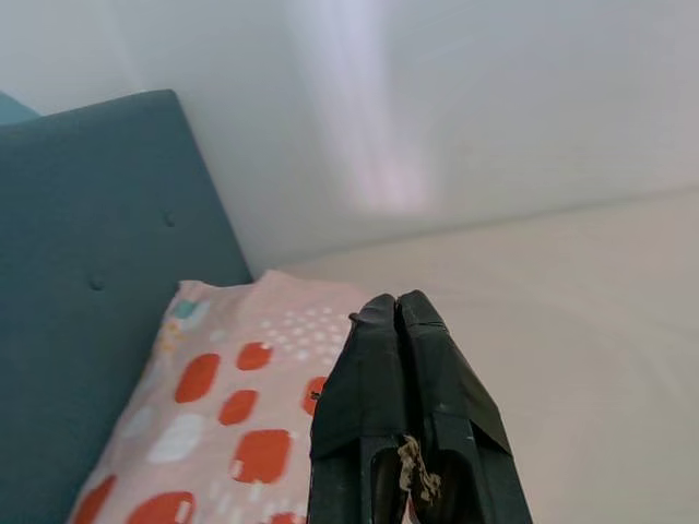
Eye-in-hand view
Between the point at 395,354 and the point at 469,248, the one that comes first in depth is the point at 395,354.
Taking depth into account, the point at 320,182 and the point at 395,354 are 89.3 centimeters apart.
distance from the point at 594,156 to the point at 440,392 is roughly 96.7 centimeters
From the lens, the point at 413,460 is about 6.5 centimeters away.
